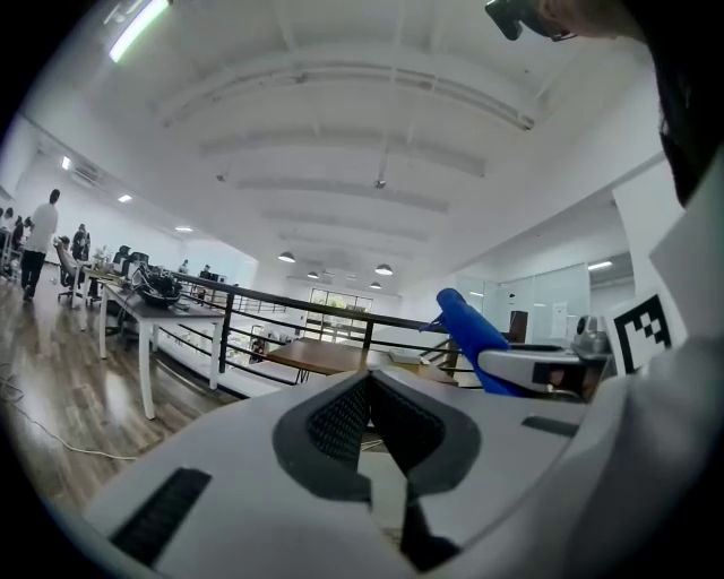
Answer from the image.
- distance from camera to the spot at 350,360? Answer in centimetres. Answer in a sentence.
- The distance from the camera to the spot at 350,360 is 93.9 cm.
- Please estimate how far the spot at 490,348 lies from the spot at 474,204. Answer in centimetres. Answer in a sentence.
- The actual distance between the spot at 490,348 and the spot at 474,204 is close to 340.4 cm.
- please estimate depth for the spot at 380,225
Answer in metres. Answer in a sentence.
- The distance between the lens and the spot at 380,225 is 4.349 m.
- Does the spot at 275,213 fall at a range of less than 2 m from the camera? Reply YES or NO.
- NO
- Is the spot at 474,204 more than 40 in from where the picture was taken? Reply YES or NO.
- YES
